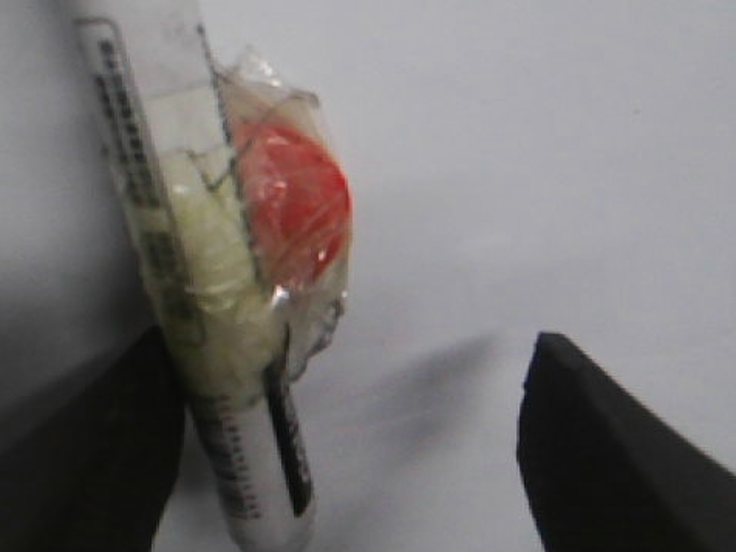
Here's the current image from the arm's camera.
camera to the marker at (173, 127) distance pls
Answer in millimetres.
90 millimeters.
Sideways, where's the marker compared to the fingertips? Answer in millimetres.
21 millimeters left.
